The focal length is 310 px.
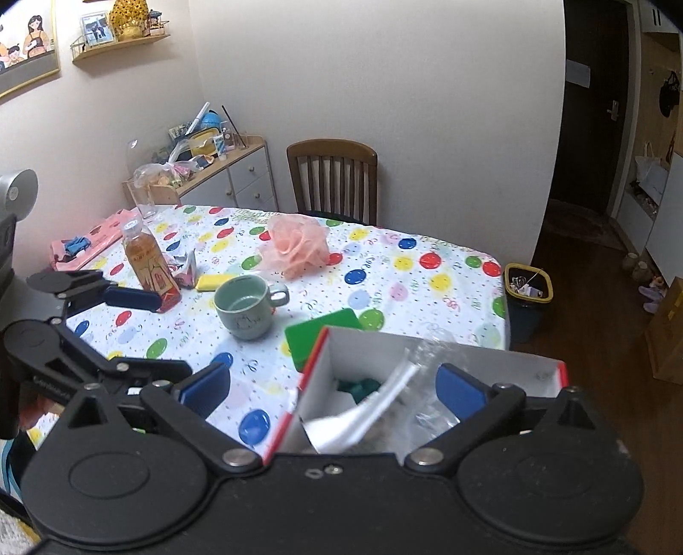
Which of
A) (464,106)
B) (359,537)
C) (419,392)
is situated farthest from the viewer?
(464,106)

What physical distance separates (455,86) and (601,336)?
140.7 cm

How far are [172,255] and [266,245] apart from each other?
25.3cm

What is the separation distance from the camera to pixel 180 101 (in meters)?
1.202

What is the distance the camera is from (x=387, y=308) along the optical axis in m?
0.516

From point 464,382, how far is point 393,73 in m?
1.247

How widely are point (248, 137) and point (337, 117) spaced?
1.501 feet

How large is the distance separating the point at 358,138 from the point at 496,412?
133.4 cm

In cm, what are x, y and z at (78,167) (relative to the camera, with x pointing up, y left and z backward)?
(42.4, 96.6, -82.3)

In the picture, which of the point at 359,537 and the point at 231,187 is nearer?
the point at 359,537

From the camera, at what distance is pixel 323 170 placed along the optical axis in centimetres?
138.8

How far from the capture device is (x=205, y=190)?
3.590ft

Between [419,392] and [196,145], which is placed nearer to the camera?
[419,392]

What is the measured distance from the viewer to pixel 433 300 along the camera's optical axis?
1.717 ft

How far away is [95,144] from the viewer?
863 millimetres

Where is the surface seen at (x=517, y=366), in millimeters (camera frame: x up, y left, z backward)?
(-96, -195, -304)

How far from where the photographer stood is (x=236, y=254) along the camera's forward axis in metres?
0.677

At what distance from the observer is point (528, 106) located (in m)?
0.908

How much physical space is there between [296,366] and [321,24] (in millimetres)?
1265

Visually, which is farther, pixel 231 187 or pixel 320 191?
pixel 320 191

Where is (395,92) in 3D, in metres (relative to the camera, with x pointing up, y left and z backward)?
(0.721, -0.213, -1.076)

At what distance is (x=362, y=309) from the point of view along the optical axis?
51.9 centimetres

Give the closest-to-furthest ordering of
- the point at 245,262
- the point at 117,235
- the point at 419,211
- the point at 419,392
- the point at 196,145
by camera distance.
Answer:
the point at 419,392 → the point at 245,262 → the point at 117,235 → the point at 196,145 → the point at 419,211
